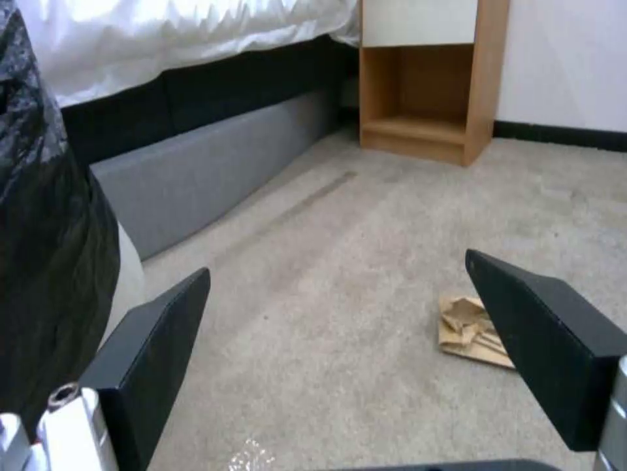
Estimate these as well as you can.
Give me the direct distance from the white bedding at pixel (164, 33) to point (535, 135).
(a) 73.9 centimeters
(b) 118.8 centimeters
(b)

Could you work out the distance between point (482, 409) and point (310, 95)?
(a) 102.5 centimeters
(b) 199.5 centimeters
(a)

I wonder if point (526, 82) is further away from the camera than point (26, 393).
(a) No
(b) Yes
(b)

